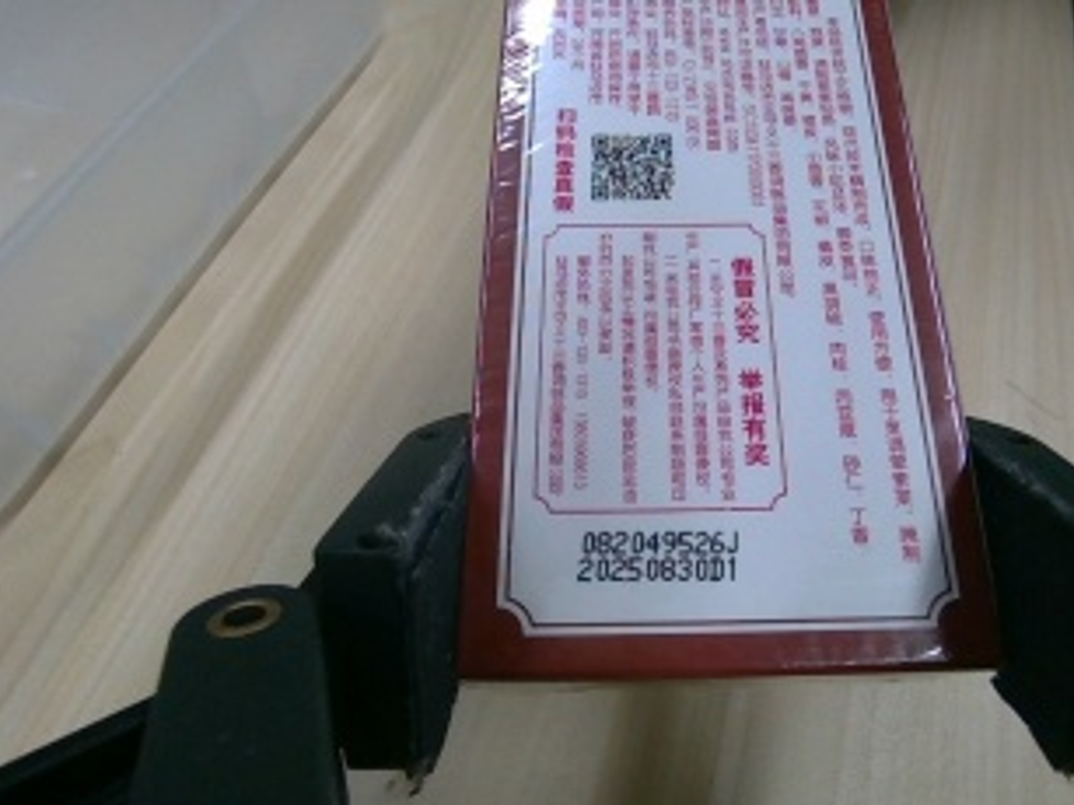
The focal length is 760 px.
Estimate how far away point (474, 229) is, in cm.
21.9
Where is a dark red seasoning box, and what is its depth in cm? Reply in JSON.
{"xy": [725, 533], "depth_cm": 8.4}
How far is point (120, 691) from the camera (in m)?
0.150
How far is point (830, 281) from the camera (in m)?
0.095
